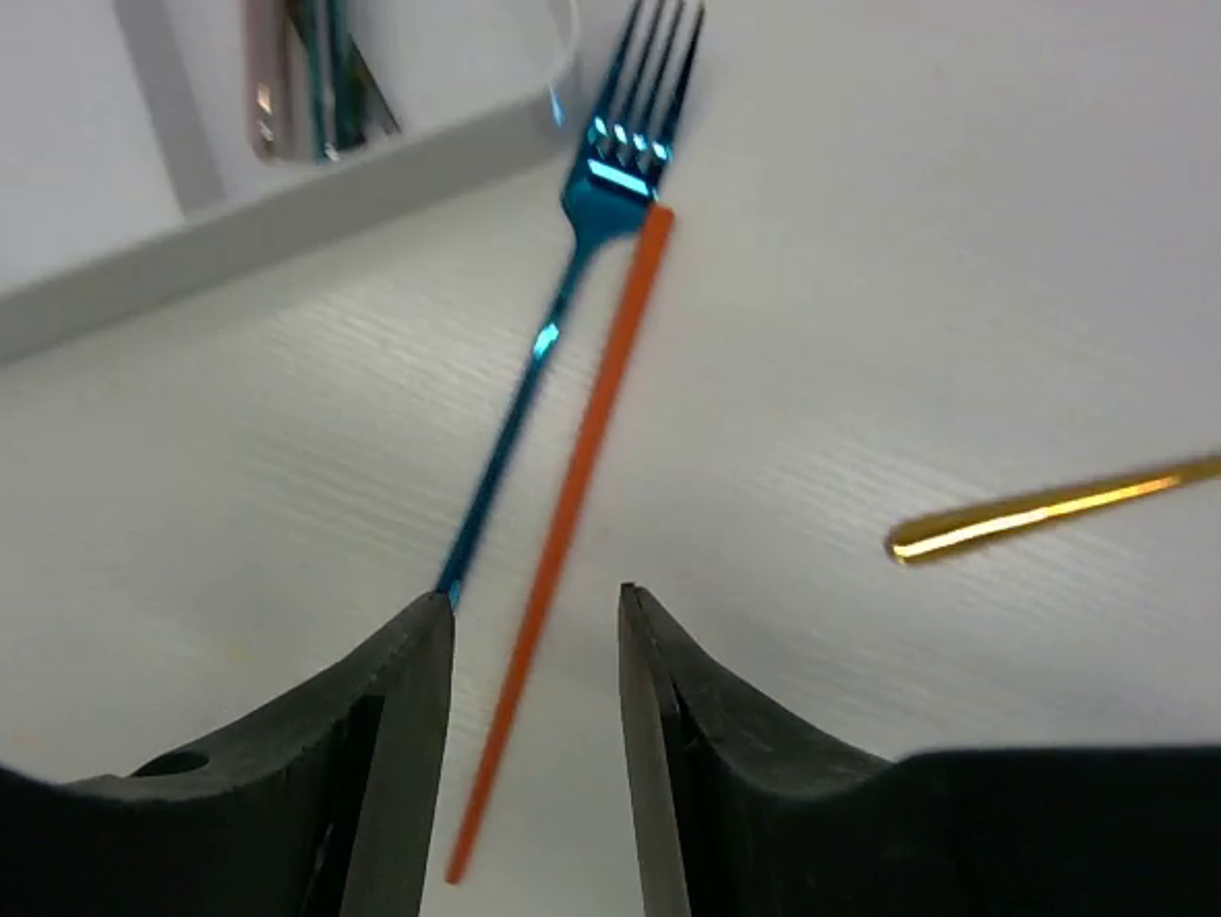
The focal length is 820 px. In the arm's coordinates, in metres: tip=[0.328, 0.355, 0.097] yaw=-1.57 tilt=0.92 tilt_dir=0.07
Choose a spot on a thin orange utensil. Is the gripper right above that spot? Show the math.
Thin orange utensil: pixel (570, 487)
Going straight down, the gripper lands at: (567, 585)
Error right in the image ≈ 0.002 m
Error up in the image ≈ 0.026 m
Image right, in the arm's axes = (cos(yaw), sin(yaw)) = (cos(-1.57), sin(-1.57)) = (0.001, -1.000)
Image up, in the arm's axes = (-sin(yaw), cos(yaw)) = (1.000, 0.001)
Move = error right · image right + error up · image up = 0.002 · (0.001, -1.000) + 0.026 · (1.000, 0.001) = (0.026, -0.002) m
New position = tip + move = (0.328, 0.355) + (0.026, -0.002) = (0.354, 0.353) m
Distance to move = √(0.026² + (-0.002)²) = 0.026 m
Lined up (within 0.02 m)? 0.026 ≥ 0.02, so no
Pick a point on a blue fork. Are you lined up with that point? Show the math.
Blue fork: pixel (539, 342)
Going straight down, the gripper lands at: (567, 585)
Error right in the image ≈ -0.006 m
Error up in the image ≈ 0.064 m
Image right, in the arm's axes = (cos(yaw), sin(yaw)) = (cos(-1.57), sin(-1.57)) = (0.001, -1.000)
Image up, in the arm's axes = (-sin(yaw), cos(yaw)) = (1.000, 0.001)
Move = error right · image right + error up · image up = -0.006 · (0.001, -1.000) + 0.064 · (1.000, 0.001) = (0.064, 0.006) m
New position = tip + move = (0.328, 0.355) + (0.064, 0.006) = (0.392, 0.361) m
Distance to move = √(0.064² + 0.006²) = 0.064 m
Lined up (within 0.02 m)? 0.064 ≥ 0.02, so no
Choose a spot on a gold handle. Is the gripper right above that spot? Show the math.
Gold handle: pixel (1046, 514)
Going straight down, the gripper lands at: (567, 585)
Error right in the image ≈ 0.123 m
Error up in the image ≈ 0.017 m
Image right, in the arm's axes = (cos(yaw), sin(yaw)) = (cos(-1.57), sin(-1.57)) = (0.001, -1.000)
Image up, in the arm's axes = (-sin(yaw), cos(yaw)) = (1.000, 0.001)
Move = error right · image right + error up · image up = 0.123 · (0.001, -1.000) + 0.017 · (1.000, 0.001) = (0.017, -0.123) m
New position = tip + move = (0.328, 0.355) + (0.017, -0.123) = (0.345, 0.232) m
Distance to move = √(0.017² + (-0.123)²) = 0.124 m
Lined up (within 0.02 m)? 0.124 ≥ 0.02, so no
